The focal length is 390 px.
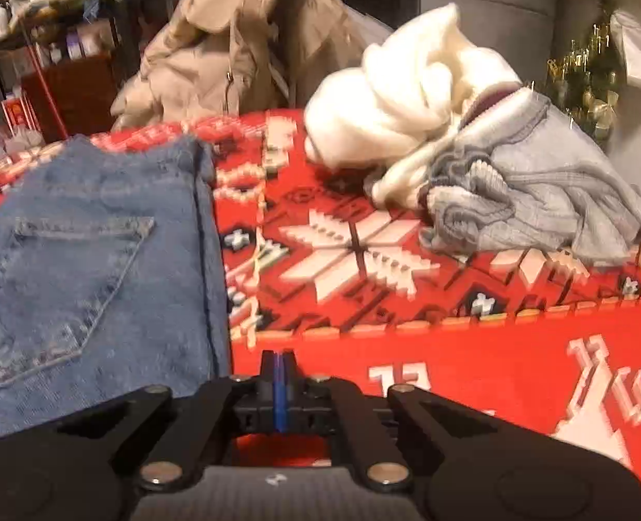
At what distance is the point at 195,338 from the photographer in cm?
17.2

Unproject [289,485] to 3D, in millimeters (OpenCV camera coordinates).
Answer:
(-4, 36, 54)

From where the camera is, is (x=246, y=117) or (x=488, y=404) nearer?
(x=488, y=404)

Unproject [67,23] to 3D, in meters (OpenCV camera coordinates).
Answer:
(-1.014, -1.009, 1.126)

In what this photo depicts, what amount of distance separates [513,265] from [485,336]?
0.066 meters

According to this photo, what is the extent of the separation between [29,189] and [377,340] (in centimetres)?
29.7

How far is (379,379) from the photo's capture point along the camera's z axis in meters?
0.174

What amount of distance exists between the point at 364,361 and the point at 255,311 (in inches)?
2.59

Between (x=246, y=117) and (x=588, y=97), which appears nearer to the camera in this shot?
(x=246, y=117)

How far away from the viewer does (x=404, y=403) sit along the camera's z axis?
84mm

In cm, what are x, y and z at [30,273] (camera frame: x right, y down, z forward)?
(-18.9, 0.8, 20.1)

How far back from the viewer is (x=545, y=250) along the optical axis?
239mm

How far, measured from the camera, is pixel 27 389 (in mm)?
145

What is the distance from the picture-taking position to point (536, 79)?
3.634ft

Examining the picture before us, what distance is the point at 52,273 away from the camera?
20.3 centimetres

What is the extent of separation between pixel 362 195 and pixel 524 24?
1217mm

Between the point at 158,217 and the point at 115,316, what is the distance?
0.079 meters

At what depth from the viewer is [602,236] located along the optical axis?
21.9 cm

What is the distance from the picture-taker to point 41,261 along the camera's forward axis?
0.686ft

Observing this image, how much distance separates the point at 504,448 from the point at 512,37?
54.72 inches

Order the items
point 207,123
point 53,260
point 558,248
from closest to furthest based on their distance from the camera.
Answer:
point 53,260, point 558,248, point 207,123

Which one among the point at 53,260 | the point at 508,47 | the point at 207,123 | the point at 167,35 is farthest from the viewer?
the point at 508,47

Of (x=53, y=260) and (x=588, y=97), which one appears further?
(x=588, y=97)
